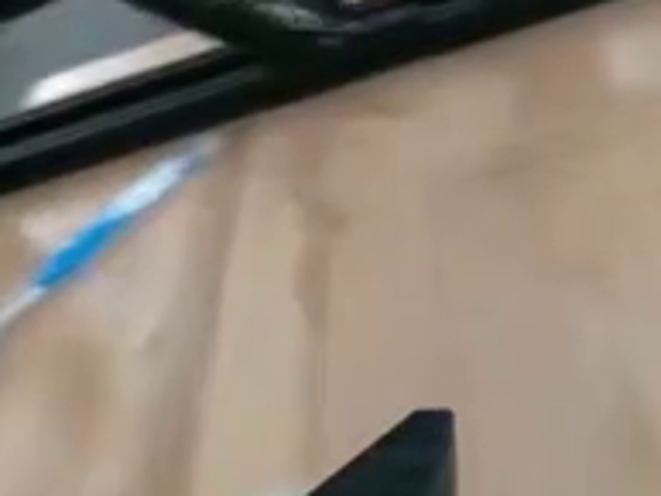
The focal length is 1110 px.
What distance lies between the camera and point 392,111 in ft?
1.907

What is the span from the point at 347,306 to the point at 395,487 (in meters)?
0.360

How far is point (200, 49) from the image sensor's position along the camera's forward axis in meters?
0.723

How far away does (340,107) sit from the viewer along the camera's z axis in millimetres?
609

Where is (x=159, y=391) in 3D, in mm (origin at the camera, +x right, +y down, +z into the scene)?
(-65, 56, 443)

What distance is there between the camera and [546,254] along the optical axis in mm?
422

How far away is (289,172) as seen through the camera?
1.845 ft

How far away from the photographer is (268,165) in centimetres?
57.8

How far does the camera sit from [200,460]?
15.57 inches

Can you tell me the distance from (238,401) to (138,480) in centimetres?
4.5

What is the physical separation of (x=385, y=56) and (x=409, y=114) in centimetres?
6.6

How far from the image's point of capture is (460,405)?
367 millimetres

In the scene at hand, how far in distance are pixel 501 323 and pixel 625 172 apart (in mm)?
99

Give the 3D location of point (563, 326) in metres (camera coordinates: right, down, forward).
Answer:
(0.082, 0.028, 0.380)

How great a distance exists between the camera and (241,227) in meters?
0.531

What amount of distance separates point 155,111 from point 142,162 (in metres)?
0.031

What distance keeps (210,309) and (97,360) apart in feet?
0.167

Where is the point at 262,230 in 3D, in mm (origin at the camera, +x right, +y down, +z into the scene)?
(-30, -8, 524)
